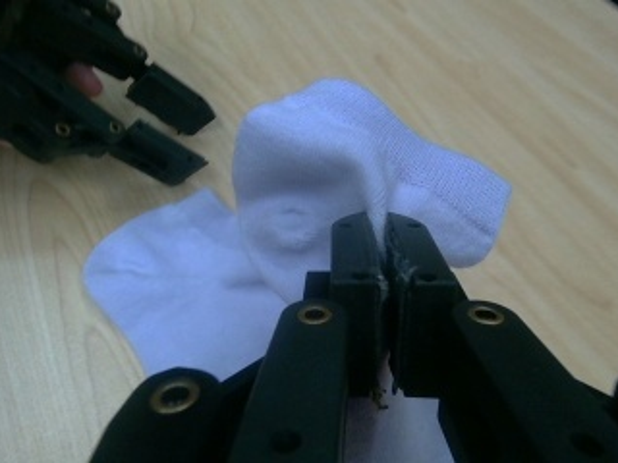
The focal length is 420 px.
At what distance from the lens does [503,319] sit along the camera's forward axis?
6.5cm

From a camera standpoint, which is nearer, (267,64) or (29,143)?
(29,143)

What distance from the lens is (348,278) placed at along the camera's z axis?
73mm

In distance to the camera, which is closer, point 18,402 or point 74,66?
point 18,402

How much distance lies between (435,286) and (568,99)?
0.968 ft

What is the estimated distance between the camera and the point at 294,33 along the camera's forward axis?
0.299 meters

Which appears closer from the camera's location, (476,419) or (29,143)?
(476,419)

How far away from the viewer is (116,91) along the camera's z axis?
0.255 m

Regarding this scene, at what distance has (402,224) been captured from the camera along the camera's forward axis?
9.2 cm

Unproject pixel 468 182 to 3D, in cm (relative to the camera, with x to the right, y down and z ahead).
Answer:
(4.0, -1.2, 10.3)

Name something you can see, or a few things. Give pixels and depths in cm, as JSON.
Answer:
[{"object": "sock", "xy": [331, 164], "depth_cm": 9.6}]

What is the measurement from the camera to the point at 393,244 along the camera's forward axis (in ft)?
0.284

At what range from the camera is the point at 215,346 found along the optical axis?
183 millimetres

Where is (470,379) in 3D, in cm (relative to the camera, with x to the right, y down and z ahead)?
(2.4, 2.2, 6.0)

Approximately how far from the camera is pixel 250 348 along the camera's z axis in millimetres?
183

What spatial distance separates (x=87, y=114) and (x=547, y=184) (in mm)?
247

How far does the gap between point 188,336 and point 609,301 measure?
212 millimetres

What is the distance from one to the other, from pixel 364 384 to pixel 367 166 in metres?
0.047
